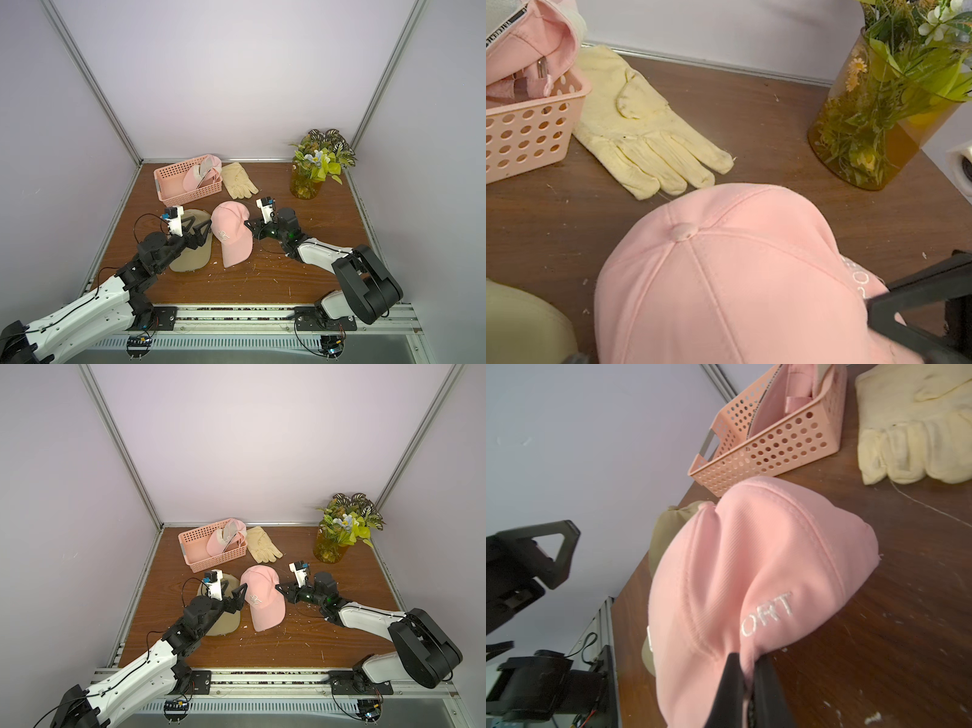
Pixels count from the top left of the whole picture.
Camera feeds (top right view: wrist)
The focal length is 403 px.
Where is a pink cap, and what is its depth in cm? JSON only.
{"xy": [735, 319], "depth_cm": 16.6}
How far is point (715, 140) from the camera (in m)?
0.51
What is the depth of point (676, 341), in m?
0.17
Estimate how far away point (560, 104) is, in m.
0.34
